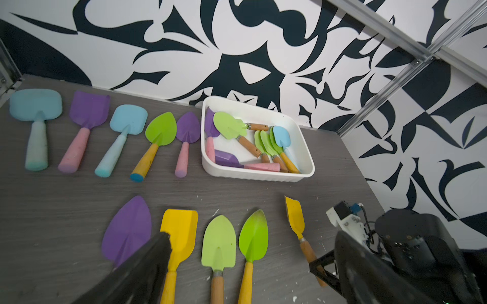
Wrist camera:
**Question:** Is the yellow shovel at [180, 221] less than 67 centimetres from where the fingers end?
**Answer:** Yes.

**Question:** For the next grasp on the pink handle at [68, 166], shift left or shift right?
**Answer:** Left.

**Question:** How much further along its pointing direction must the tool tip go to reach the level of the pink handle at [68, 166] (centimetres)?
**Answer:** 20.0 centimetres.

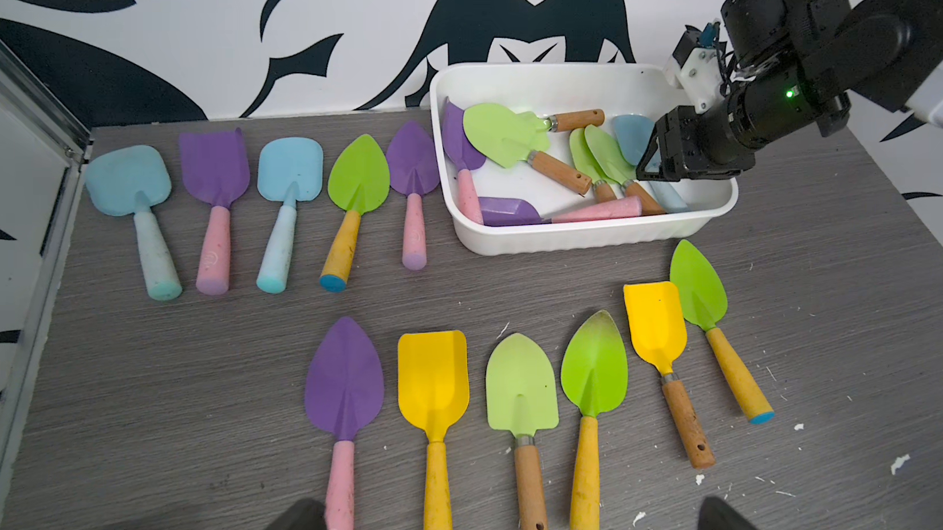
**Question:** Is the yellow shovel at [431, 353] less than 60 centimetres from where the fingers end?
**Answer:** Yes.

**Question:** For the next grasp on the pink handle at [340, 486], shift left or shift right?
**Answer:** Left.

**Question:** How much further along its pointing direction must the tool tip go to reach the level of the pink handle at [340, 486] (centimetres)?
**Answer:** 15.9 centimetres.

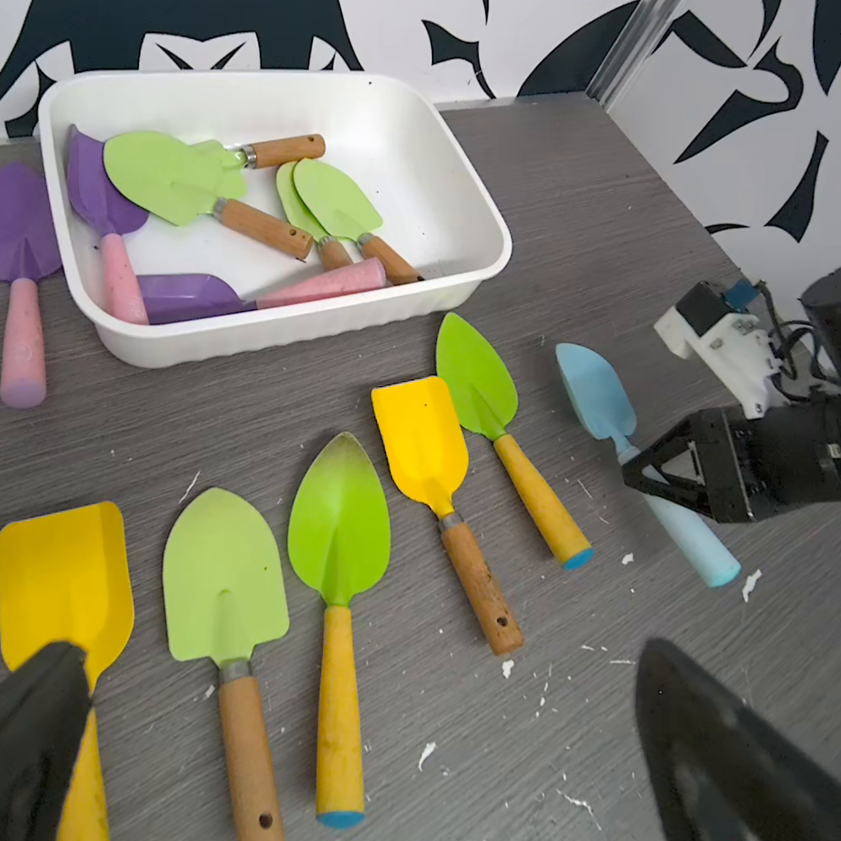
**Question:** Is the pink handle at [23, 387] less than 10 centimetres from where the fingers end?
**Answer:** No.

**Question:** For the next grasp on the shovel at [63, 553], shift left or shift right?
**Answer:** Left.

**Question:** How much further along its pointing direction must the tool tip go to reach the level of the wooden handle at [503, 634] (centimetres)?
**Answer:** 18.4 centimetres.

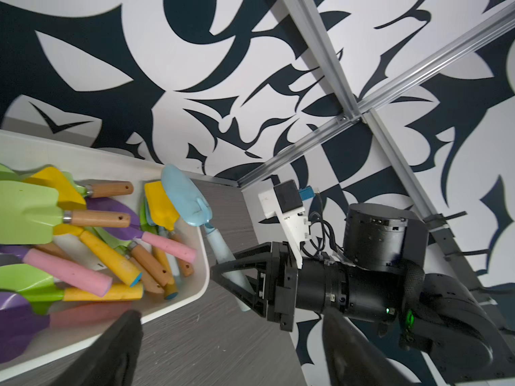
**Question:** Is the pink handle at [85, 279] less than 50 centimetres from where the fingers end?
**Answer:** Yes.

